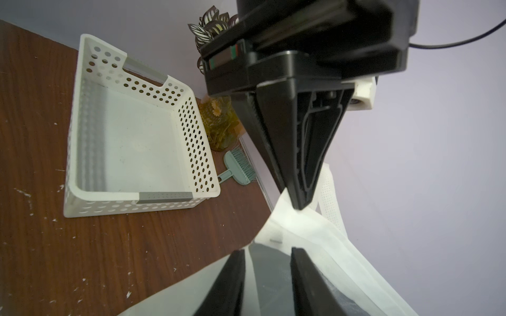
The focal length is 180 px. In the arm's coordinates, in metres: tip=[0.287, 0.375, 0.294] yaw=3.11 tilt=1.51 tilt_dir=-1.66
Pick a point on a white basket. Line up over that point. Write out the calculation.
White basket: pixel (191, 131)
Where the gripper would land: below the image
Offset right in the image ≈ -0.062 m
Offset up in the image ≈ 0.371 m
Image right, in the arm's axes = (cos(yaw), sin(yaw)) = (cos(3.11), sin(3.11)) = (-1.000, 0.032)
Image up, in the arm's axes = (-sin(yaw), cos(yaw)) = (-0.032, -1.000)
Move = offset right × image right + offset up × image up = -0.062 × (-1.000, 0.032) + 0.371 × (-0.032, -1.000) = (0.050, -0.373) m
Target = tip + move = (0.287, 0.375) + (0.050, -0.373) = (0.337, 0.002) m
Length of the move = √(0.050² + (-0.373)²) = 0.376 m
Lined up before the move (within 0.02 m)? 0.376 ≥ 0.02, so no
